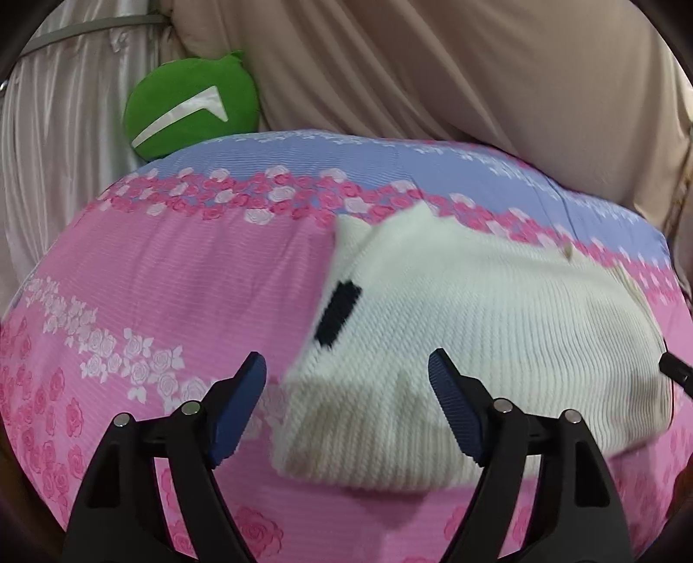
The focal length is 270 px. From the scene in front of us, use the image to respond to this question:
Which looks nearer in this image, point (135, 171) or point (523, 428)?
point (523, 428)

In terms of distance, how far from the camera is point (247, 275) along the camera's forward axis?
0.816ft

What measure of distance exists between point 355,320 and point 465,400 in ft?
0.348

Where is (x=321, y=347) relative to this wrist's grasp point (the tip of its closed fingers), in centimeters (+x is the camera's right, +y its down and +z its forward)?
(-1.4, 0.5, 2.8)

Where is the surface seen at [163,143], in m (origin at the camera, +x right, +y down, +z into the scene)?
(-0.442, -0.339, 0.465)

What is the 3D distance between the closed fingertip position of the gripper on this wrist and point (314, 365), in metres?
0.031

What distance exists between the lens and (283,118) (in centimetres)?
56.1

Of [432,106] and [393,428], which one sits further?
[432,106]

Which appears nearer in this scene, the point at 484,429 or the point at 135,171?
the point at 484,429

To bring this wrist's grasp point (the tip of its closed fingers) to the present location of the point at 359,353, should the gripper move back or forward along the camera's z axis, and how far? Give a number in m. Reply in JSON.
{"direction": "forward", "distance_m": 0.029}

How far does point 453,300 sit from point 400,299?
1.75 inches

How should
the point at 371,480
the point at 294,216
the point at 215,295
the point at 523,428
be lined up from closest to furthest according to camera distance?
the point at 523,428
the point at 371,480
the point at 215,295
the point at 294,216

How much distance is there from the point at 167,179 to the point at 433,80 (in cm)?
56.4

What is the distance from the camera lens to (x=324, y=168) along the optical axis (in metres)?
0.381

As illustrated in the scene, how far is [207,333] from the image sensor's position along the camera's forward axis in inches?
7.98

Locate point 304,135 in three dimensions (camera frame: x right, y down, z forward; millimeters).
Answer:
(-79, -284, 453)

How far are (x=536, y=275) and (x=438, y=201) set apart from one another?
7.18 inches

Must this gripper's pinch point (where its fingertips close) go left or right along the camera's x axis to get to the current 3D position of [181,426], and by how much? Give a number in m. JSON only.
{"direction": "left", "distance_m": 0.048}

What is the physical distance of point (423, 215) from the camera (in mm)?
281

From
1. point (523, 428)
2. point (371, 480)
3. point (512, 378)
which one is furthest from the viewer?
point (512, 378)

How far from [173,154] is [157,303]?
43.1cm

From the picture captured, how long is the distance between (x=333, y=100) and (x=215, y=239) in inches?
18.01

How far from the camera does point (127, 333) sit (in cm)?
19.2

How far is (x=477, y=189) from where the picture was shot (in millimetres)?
379

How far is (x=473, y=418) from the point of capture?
0.068 m

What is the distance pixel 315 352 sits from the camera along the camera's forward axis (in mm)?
156

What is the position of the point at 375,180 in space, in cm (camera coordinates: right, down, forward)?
(4.4, -15.2, 37.4)
